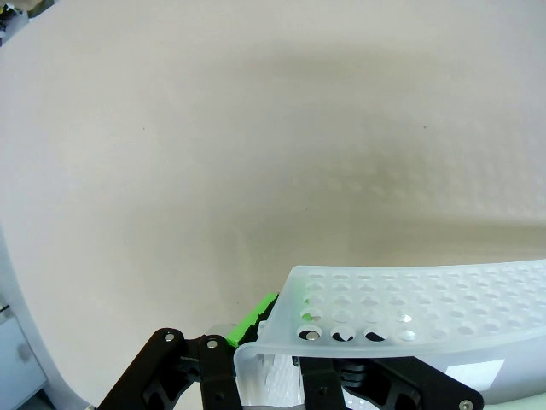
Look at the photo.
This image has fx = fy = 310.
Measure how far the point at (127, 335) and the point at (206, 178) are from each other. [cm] 20.1 cm
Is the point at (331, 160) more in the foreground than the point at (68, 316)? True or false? true
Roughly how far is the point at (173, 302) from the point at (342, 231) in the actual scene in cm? 15.1 cm
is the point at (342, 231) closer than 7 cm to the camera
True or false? false
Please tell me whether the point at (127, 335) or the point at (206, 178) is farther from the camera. the point at (127, 335)
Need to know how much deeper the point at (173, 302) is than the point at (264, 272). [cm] 3.6 cm
